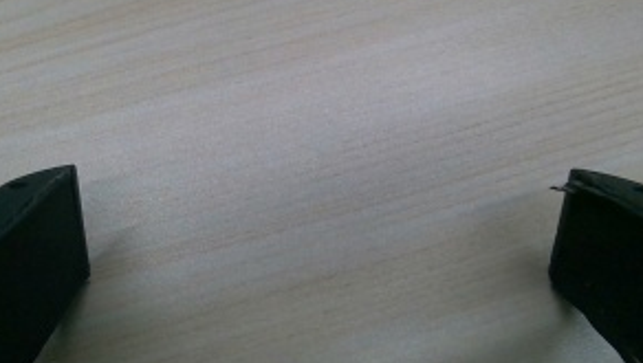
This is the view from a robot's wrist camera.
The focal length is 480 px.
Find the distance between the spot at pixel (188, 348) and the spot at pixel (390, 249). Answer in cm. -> Estimated: 5.7 centimeters.
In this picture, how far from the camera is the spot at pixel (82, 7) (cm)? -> That's 14.3 centimeters.
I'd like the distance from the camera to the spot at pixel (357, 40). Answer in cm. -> 14.8 centimeters, roughly.
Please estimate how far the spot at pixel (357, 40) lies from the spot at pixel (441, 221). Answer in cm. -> I get 6.0 centimeters.
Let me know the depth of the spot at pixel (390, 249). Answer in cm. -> Maybe 13.0 centimeters.
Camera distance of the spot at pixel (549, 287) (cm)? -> Around 12.7 centimeters.
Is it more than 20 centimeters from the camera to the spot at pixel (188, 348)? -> No
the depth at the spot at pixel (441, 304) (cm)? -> About 12.6 centimeters from the camera.
